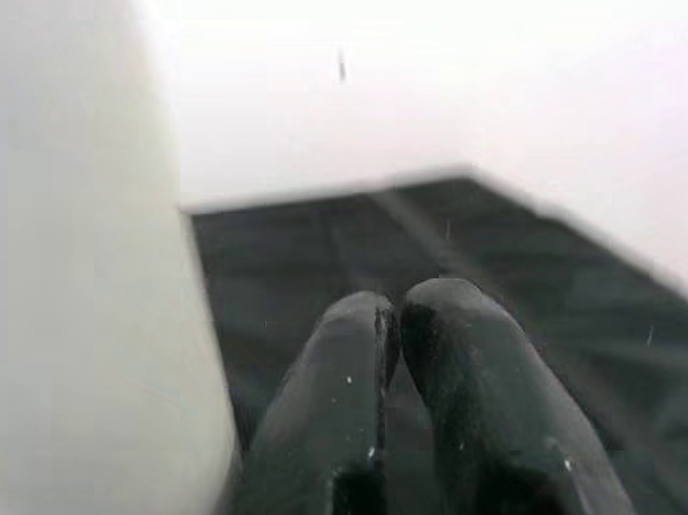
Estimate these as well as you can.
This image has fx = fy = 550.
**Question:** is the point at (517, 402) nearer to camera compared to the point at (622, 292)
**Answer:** Yes.

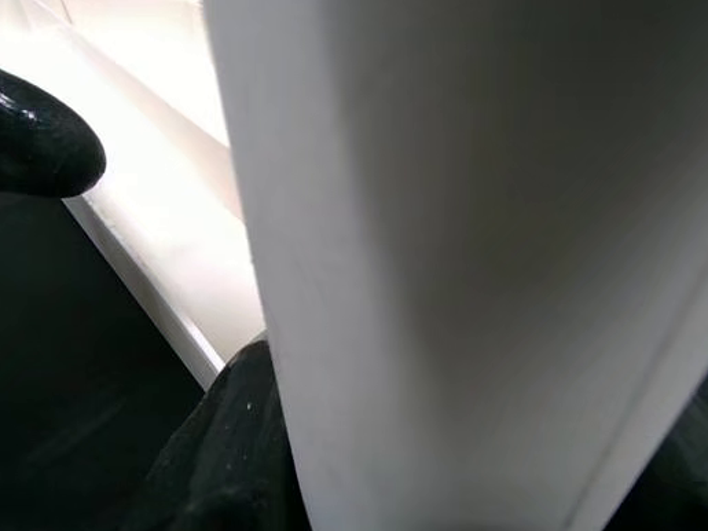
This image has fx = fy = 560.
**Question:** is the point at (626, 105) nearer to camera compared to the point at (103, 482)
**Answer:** Yes.

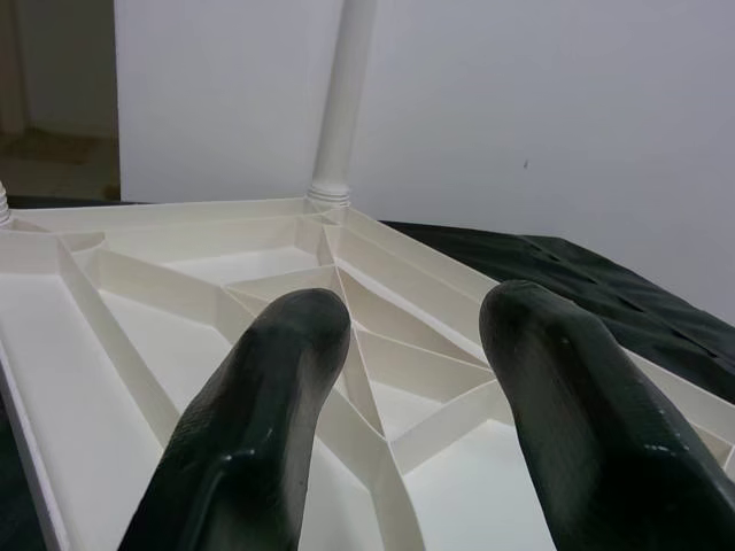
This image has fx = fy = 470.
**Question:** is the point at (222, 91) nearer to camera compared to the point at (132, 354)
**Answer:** No.

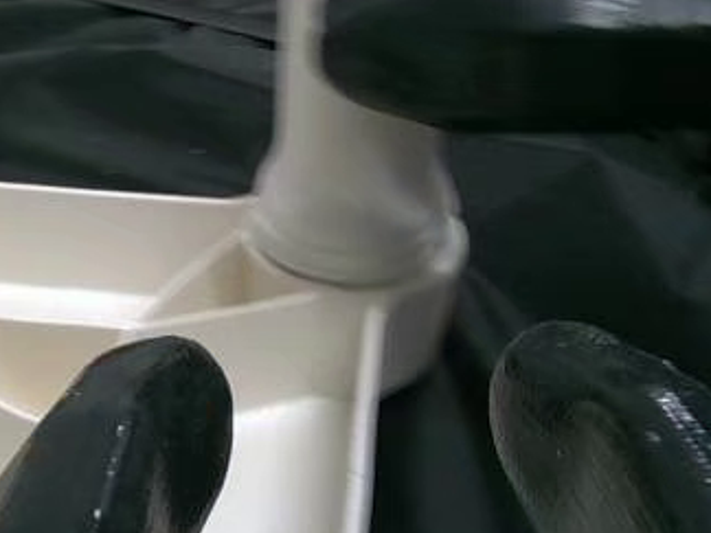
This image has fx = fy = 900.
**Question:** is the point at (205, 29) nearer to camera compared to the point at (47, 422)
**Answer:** No.

